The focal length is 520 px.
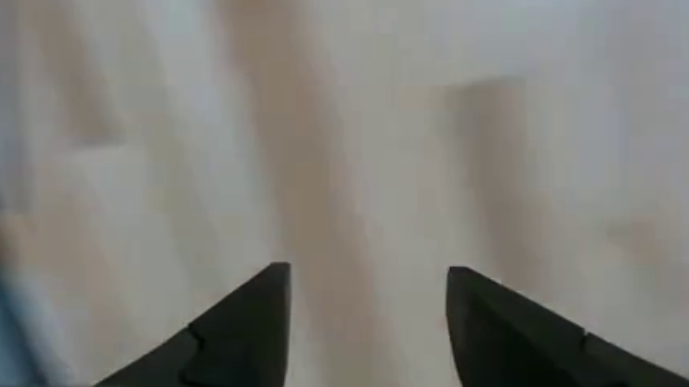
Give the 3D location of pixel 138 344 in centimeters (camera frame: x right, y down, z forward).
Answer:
(-11.0, 8.0, 27.3)

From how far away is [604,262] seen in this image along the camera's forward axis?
242 mm

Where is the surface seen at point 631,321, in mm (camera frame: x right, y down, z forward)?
(134, 60, 248)

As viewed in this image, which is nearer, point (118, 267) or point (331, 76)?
point (331, 76)

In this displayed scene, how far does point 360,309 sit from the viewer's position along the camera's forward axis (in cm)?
25.7

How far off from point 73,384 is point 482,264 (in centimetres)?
23.0

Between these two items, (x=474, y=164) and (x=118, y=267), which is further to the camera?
(x=118, y=267)

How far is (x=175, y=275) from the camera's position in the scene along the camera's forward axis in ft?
0.858

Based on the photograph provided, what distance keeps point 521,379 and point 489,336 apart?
0.011m

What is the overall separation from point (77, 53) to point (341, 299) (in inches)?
6.74

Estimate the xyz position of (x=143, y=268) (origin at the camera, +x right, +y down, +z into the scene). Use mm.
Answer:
(-103, 39, 262)

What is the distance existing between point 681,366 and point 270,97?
0.230 metres

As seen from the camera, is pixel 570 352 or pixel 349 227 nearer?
pixel 570 352

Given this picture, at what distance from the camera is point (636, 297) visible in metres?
0.245

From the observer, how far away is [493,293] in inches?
3.58

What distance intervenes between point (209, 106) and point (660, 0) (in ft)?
0.641

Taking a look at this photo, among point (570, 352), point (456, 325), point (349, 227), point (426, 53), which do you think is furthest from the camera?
point (349, 227)

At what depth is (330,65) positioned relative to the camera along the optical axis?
0.760 feet

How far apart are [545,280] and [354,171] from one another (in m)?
0.102

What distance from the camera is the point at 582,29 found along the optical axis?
220 mm

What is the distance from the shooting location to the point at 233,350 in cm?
6.8

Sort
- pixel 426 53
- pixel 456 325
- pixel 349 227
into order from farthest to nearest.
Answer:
1. pixel 349 227
2. pixel 426 53
3. pixel 456 325

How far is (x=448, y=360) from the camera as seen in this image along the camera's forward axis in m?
0.260
